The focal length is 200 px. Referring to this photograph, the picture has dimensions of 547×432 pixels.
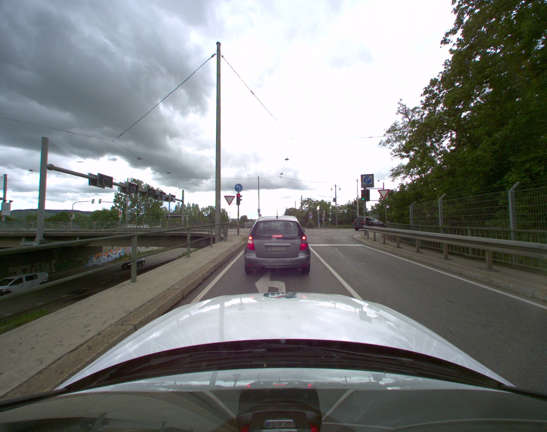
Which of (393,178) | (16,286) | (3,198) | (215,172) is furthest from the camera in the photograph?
(3,198)

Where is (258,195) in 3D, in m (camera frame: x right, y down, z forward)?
(-4.26, -4.43, 46.65)

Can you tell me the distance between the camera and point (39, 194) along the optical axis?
1657 cm

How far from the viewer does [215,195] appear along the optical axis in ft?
38.5

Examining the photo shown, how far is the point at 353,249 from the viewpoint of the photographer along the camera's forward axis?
30.5 feet

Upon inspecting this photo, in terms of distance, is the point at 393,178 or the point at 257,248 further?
the point at 393,178

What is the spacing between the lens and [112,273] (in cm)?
3169

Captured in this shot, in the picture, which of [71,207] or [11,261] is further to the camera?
[71,207]

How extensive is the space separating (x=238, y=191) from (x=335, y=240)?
7904 mm

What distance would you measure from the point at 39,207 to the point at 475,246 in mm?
26903

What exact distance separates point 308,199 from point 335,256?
68.7m

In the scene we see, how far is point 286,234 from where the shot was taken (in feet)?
18.1

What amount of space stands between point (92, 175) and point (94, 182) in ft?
2.42

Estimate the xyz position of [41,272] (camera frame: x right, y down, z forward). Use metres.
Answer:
(-28.12, 6.82, 24.42)

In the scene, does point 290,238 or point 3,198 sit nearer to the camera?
point 290,238

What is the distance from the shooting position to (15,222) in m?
17.1

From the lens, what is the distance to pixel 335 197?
29.4 m

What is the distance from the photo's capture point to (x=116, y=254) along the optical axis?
43.8m

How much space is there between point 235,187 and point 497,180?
14.1 metres

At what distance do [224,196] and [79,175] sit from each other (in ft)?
52.4

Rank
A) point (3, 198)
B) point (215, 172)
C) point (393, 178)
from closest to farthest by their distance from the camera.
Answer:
point (215, 172)
point (393, 178)
point (3, 198)

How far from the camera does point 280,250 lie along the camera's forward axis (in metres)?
5.32

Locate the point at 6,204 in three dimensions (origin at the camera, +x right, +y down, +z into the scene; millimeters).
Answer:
(-51254, -1989, 38797)
